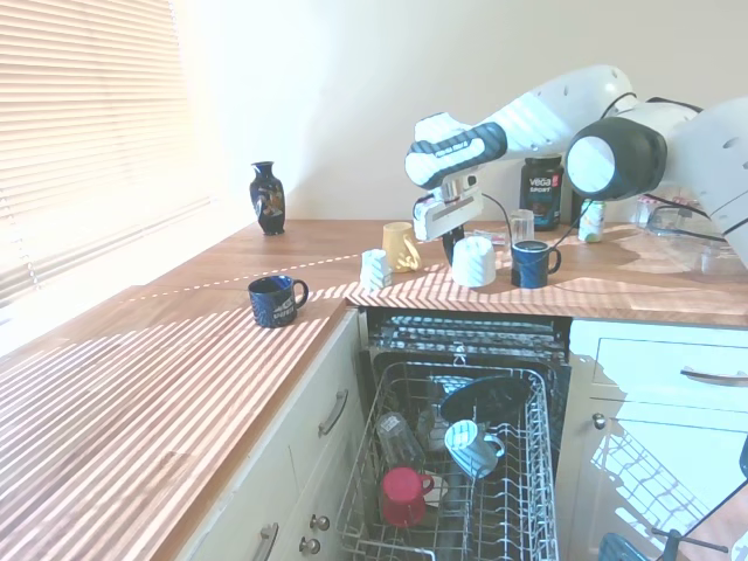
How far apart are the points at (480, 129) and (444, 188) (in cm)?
26.5
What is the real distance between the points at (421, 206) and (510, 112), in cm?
32.8
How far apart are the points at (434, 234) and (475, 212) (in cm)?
13.8
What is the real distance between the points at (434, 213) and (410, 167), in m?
0.16
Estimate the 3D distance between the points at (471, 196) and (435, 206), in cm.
12.0
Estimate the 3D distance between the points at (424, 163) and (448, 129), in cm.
12.4
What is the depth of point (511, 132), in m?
0.73
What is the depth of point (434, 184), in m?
0.89
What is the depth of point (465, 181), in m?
1.04
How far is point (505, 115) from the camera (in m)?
0.73
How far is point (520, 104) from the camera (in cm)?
71.7
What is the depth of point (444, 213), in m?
1.05
